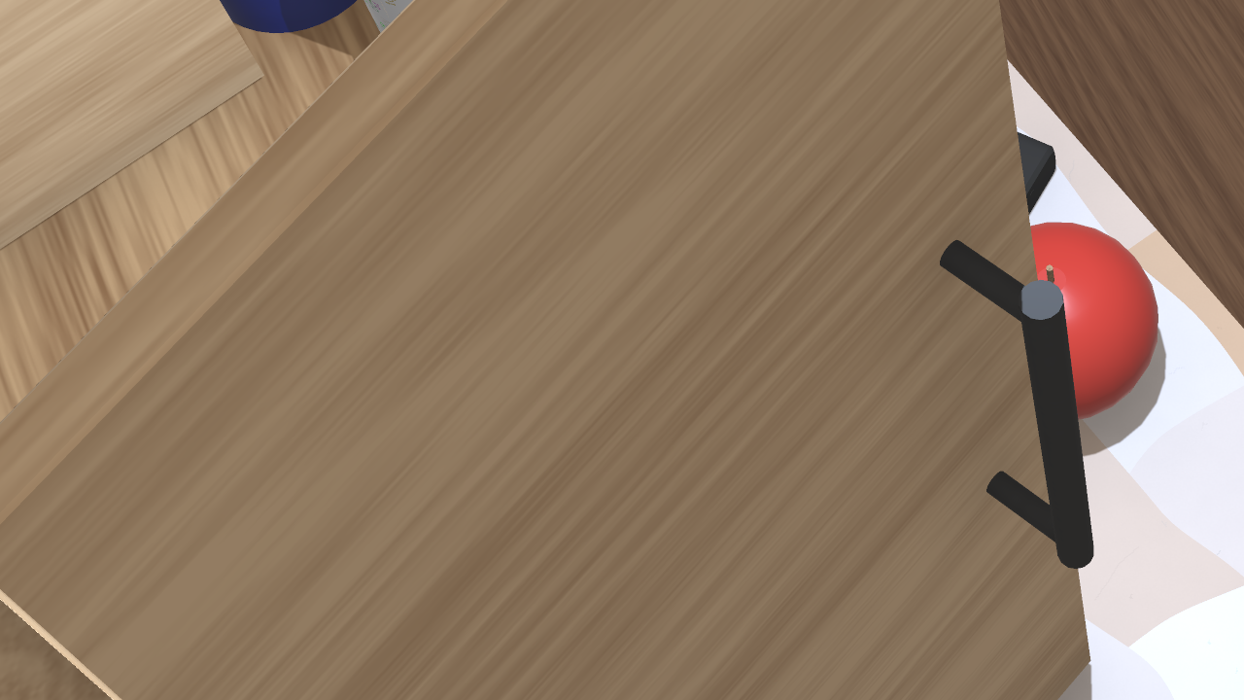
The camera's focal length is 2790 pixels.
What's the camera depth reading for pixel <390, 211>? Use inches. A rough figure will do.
19 inches
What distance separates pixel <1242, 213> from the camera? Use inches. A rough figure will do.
81 inches
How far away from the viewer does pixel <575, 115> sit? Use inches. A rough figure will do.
21 inches
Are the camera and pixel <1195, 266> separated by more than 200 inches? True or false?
false
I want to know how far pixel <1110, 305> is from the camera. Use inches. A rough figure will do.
41 inches
